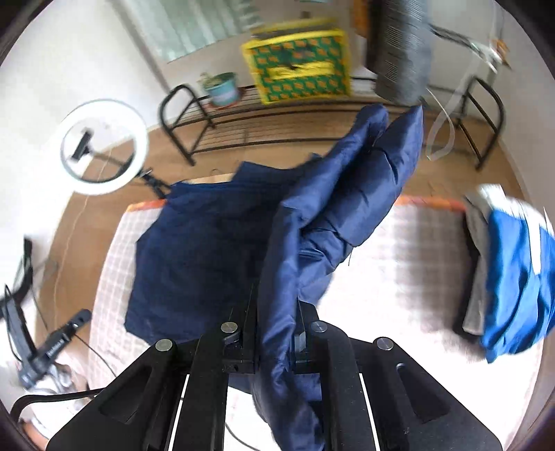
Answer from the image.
Question: Straight-line distance, the plant pot near [222, 90] to the yellow-green box near [302, 66]? [metres]
Answer: 0.345 m.

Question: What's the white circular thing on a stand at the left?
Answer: It's a ring light.

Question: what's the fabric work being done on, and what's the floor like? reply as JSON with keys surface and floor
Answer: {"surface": "pale checked cloth or mat", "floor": "brown, wood-look"}

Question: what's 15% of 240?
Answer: 15% of 240 is 36.

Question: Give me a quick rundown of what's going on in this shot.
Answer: A black two-fingered gripper is over a long piece of dark navy fabric, which is bunched up and raised in the middle. Around it are a ring light, a black metal rack with a few items on it, and a folded blue and white pile of cloth on the right.

